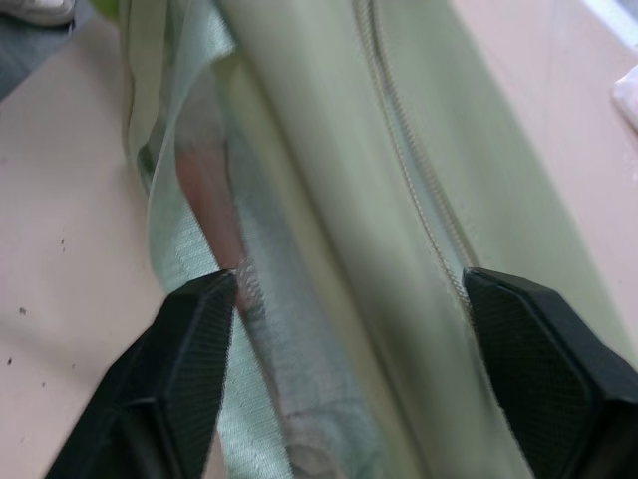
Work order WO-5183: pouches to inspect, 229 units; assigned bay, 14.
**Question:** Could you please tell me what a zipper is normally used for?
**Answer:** A zipper is normally used to open and close things such as bags, pouches and clothing.

**Question:** What depth would a depth sensor at the camera report for the spot at (159,442)? In millimetres, please. Tell me briefly.
**Answer:** Maybe 62 mm.

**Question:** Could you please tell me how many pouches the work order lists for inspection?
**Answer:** The work order lists 229 units for inspection.

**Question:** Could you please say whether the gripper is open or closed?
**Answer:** The gripper is open, with a wide gap between its two black fingers.

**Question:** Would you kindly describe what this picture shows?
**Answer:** A close-up view shows a pale green fabric item with a zipper and a see-through panel lying on a light surface, with two black gripper fingers at the lower edge.

**Question:** From this vantage point, how far off is the zipper at (419,220)? In millimetres, please. Tell me briefly.
**Answer:** Its depth is about 96 mm.

